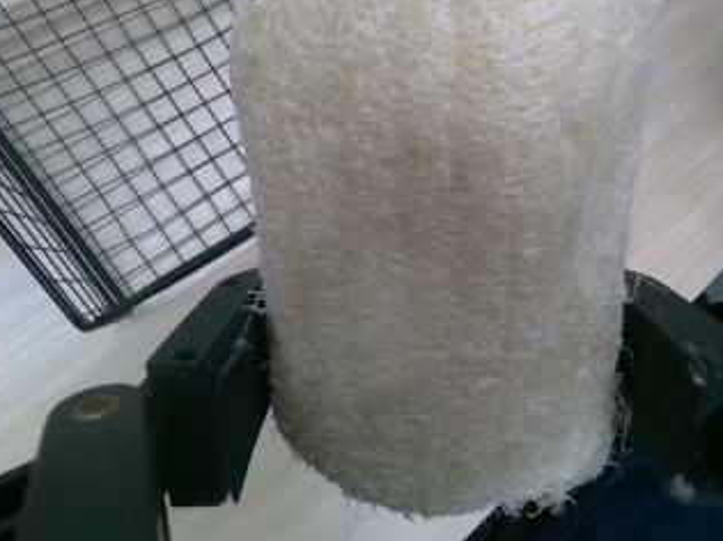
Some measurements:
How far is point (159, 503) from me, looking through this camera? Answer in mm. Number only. 53
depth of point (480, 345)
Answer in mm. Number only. 67
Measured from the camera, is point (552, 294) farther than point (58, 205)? no
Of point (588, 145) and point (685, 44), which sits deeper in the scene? point (685, 44)
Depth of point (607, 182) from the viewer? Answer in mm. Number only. 64
